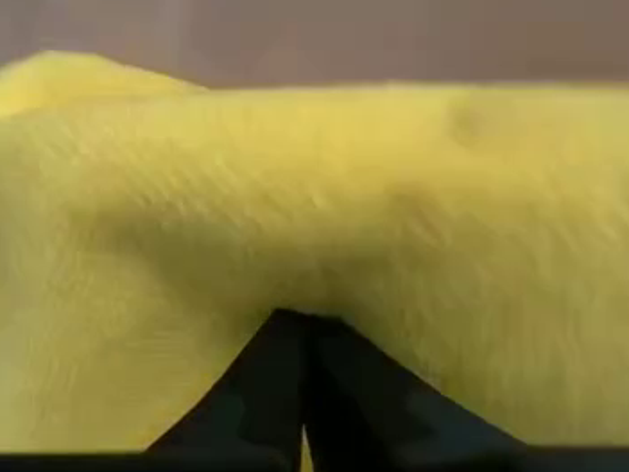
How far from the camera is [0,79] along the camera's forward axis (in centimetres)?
12.6

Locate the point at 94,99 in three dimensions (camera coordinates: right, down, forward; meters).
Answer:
(-0.047, -0.029, 0.120)

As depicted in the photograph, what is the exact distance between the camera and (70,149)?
0.361ft

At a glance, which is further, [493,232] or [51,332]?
[51,332]

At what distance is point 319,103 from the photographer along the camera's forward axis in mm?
103

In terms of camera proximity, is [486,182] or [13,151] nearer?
[486,182]

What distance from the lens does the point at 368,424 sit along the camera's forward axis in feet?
0.214

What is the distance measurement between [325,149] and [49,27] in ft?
0.254

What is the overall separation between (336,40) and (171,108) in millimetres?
33

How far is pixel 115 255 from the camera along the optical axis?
0.368ft

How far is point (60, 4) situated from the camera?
127 millimetres

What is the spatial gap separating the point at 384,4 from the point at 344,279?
1.92 inches

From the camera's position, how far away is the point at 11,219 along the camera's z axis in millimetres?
119

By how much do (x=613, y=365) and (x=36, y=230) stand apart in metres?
0.108

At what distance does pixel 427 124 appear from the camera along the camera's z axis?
0.324 feet

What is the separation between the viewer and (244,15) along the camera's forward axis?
0.112 metres

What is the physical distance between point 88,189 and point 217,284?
0.104 feet

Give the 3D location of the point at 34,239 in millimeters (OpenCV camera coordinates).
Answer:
(-59, 1, 116)

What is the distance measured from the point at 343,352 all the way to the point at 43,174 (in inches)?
2.80

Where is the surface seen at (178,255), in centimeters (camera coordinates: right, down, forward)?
(-2.6, 0.4, 10.8)
